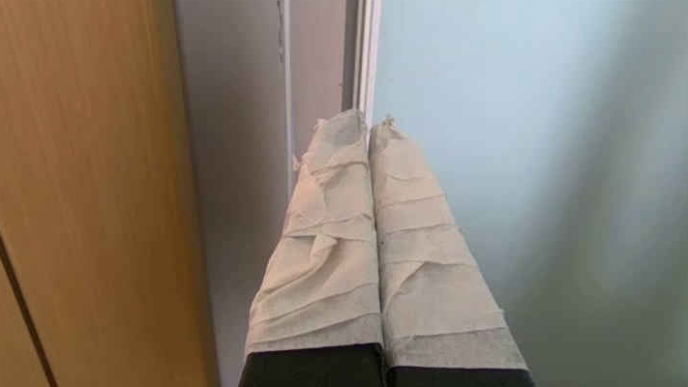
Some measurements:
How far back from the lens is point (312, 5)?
50.8 centimeters
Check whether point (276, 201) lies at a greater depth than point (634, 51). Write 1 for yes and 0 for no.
1
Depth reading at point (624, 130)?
58.6 centimeters
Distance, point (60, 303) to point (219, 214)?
16.9 centimeters
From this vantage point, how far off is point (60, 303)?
56.1 centimeters
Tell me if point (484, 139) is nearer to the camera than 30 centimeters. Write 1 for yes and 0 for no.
0
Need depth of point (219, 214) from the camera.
63.1 centimeters
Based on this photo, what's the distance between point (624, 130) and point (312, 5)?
30.5 centimeters
